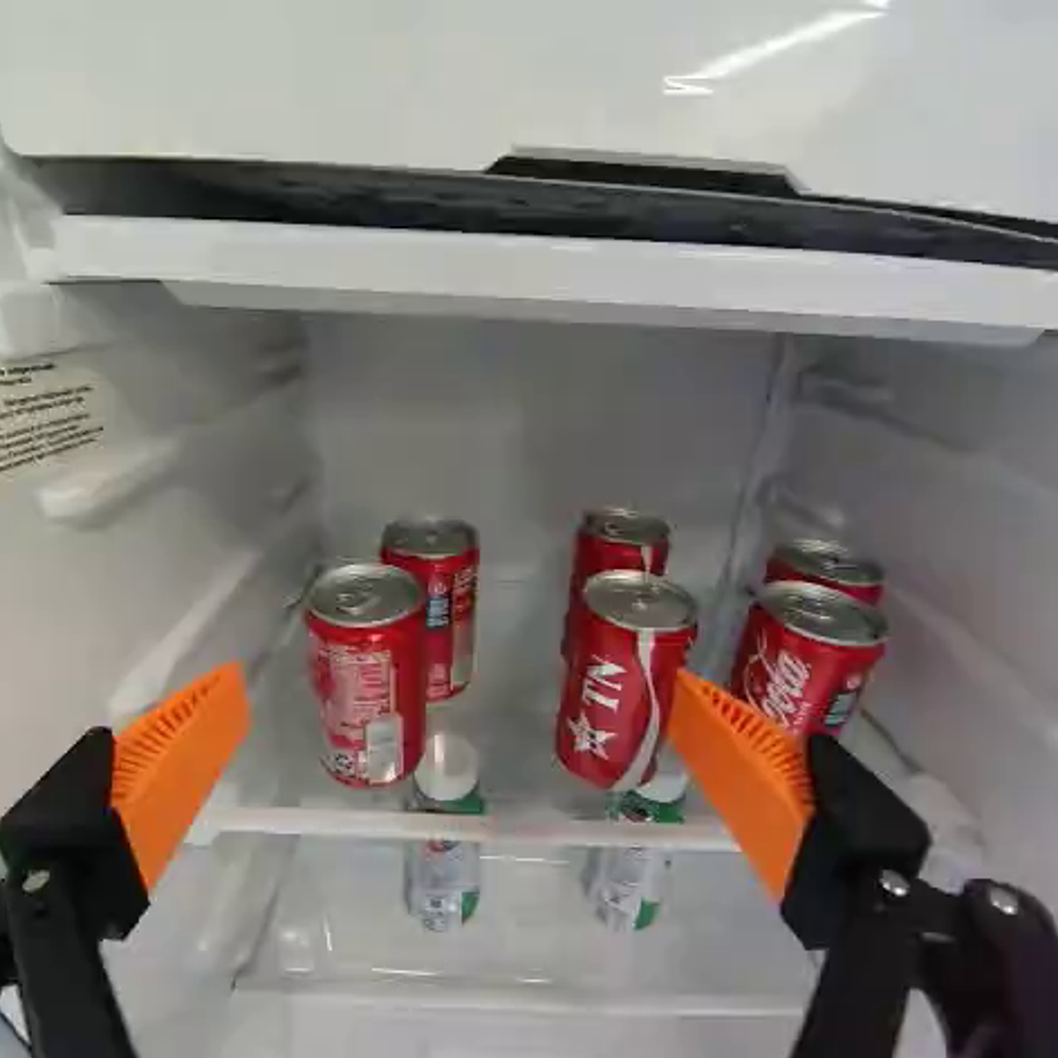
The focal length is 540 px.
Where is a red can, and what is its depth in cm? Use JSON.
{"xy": [635, 633], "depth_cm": 23.6}
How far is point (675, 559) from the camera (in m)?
0.478
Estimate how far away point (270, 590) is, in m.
0.354
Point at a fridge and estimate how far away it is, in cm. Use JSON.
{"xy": [243, 285], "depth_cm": 17.2}
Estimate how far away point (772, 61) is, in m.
0.124
